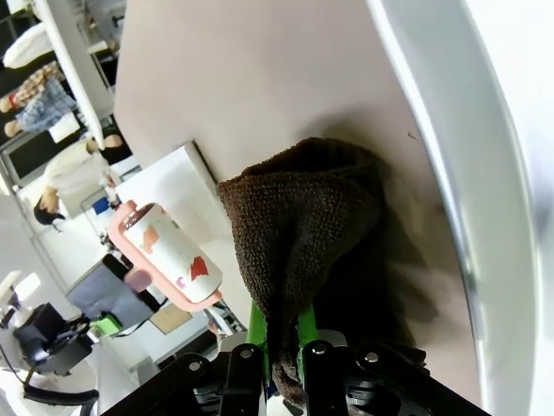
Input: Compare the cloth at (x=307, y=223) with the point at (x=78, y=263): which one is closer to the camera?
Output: The nearer one is the cloth at (x=307, y=223).
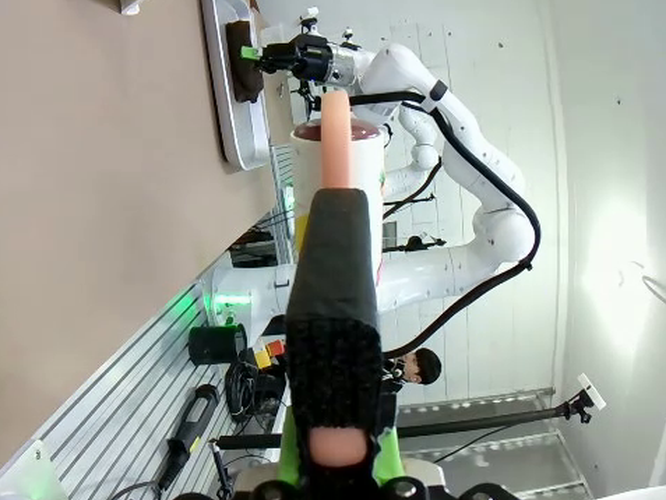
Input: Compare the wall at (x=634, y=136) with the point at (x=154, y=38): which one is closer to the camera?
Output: The nearer one is the point at (x=154, y=38).
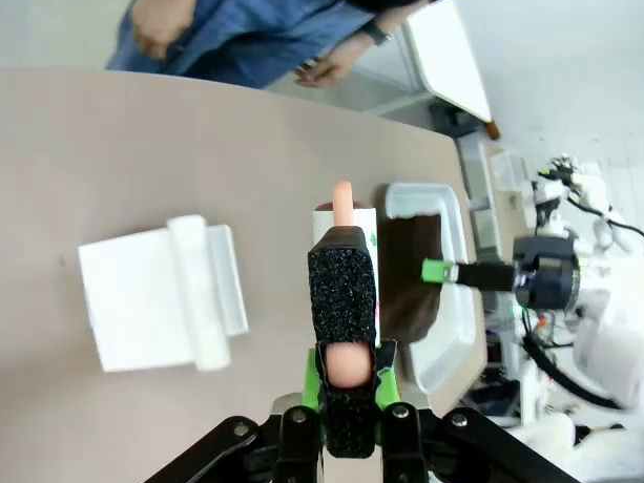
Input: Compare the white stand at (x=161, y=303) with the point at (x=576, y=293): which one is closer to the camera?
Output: The nearer one is the white stand at (x=161, y=303).
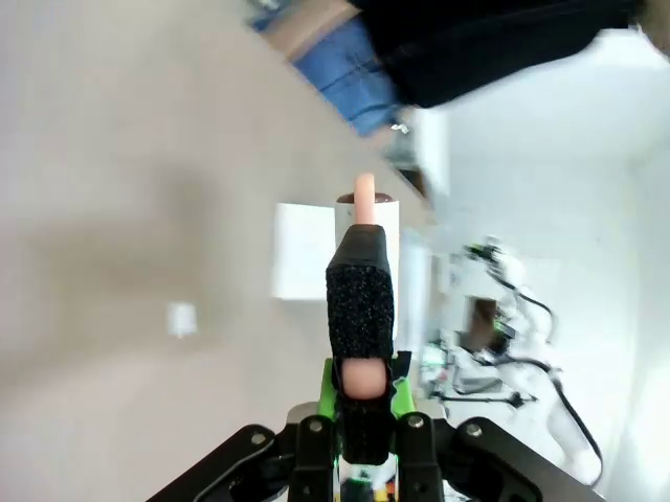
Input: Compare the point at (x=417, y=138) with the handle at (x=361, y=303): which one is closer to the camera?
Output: The nearer one is the handle at (x=361, y=303).
